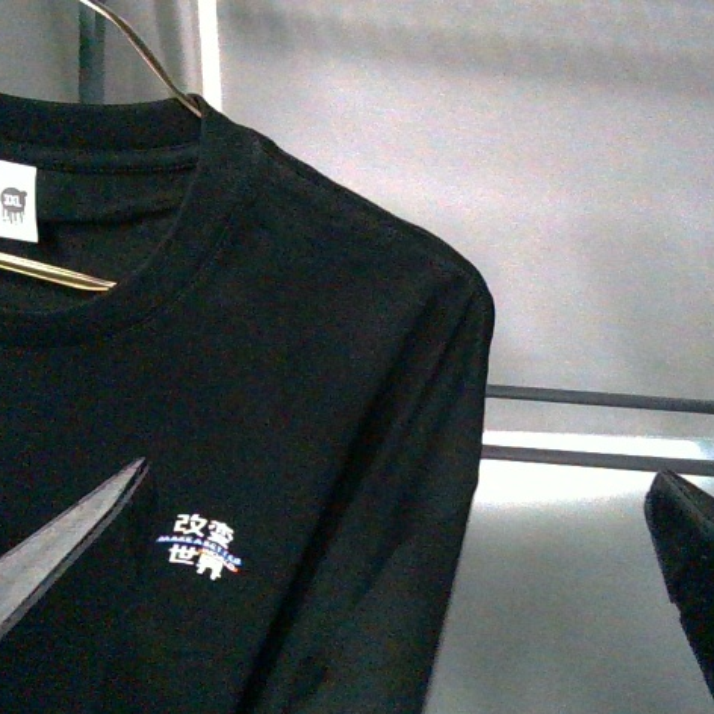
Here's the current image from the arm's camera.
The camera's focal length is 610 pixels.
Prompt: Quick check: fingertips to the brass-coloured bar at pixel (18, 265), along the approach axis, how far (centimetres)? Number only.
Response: 16.3

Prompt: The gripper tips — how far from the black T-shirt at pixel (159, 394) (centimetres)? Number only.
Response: 17.2

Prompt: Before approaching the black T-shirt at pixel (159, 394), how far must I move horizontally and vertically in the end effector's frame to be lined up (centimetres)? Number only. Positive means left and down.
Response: 8.6, 6.6

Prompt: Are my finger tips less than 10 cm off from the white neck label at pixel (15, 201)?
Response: No.

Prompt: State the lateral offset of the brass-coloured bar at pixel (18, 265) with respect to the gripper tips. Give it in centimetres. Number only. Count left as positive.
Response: 14.6

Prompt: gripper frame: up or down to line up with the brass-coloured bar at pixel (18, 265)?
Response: down

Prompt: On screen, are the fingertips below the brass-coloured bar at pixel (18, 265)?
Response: Yes.

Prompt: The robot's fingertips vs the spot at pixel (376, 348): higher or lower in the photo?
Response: Lower.

